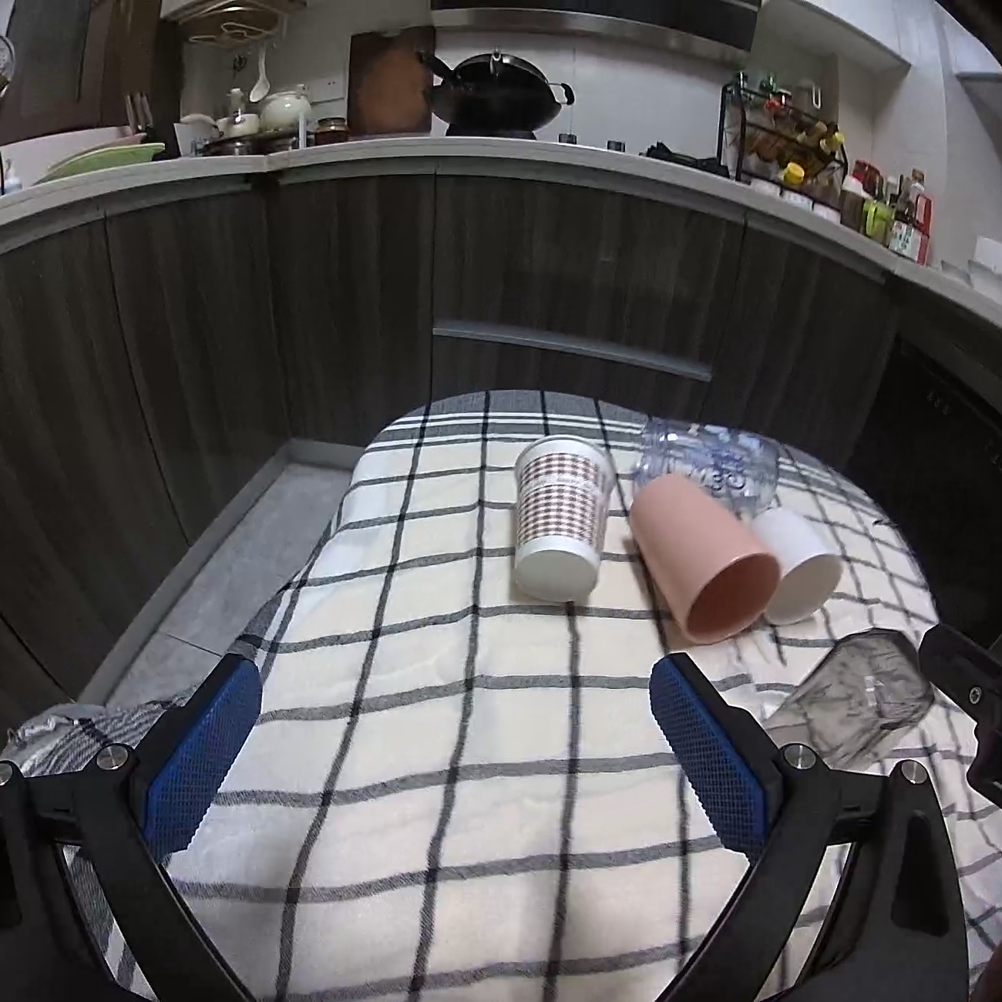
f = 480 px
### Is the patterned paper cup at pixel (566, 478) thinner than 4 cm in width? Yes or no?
no

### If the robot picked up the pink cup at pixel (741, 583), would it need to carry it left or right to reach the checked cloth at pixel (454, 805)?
left

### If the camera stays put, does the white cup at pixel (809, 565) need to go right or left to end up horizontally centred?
left

